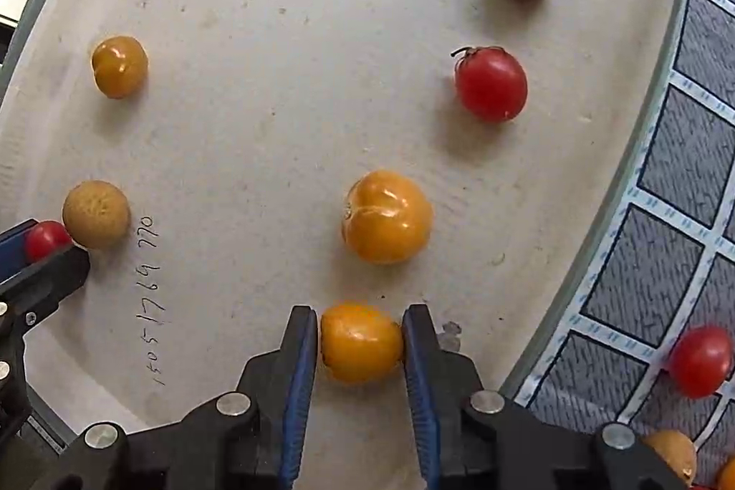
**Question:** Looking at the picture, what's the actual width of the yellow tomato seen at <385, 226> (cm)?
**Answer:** 2.2

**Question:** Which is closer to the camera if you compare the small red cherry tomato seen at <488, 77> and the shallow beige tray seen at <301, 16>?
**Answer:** small red cherry tomato

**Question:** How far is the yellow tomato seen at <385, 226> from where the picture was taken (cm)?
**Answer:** 10.5

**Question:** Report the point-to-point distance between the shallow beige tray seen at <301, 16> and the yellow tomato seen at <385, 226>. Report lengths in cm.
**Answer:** 7.6

